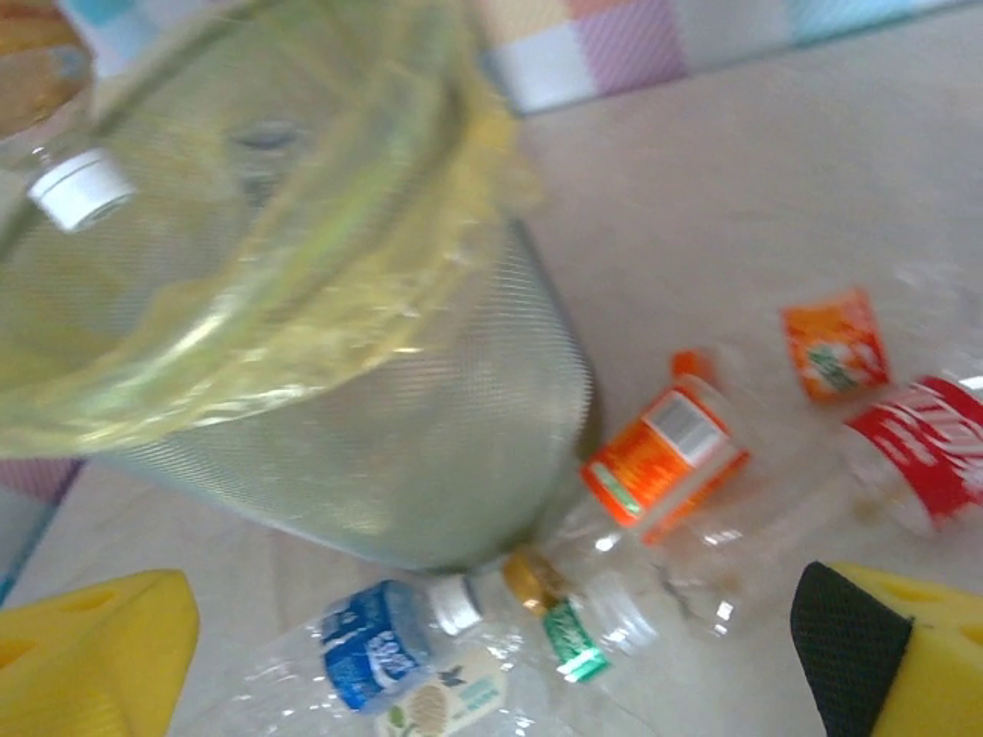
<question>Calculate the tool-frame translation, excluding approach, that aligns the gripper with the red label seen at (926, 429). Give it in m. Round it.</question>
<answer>0.20m right, 0.07m down</answer>
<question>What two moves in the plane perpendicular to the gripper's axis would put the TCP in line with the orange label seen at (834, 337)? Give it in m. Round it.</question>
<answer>0.18m right, 0.05m down</answer>
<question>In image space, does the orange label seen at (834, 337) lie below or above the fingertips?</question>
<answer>above</answer>
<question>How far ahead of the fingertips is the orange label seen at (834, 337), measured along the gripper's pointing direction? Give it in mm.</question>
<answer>approximately 223mm</answer>
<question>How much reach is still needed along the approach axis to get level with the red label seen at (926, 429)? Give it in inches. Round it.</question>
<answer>approximately 6in</answer>
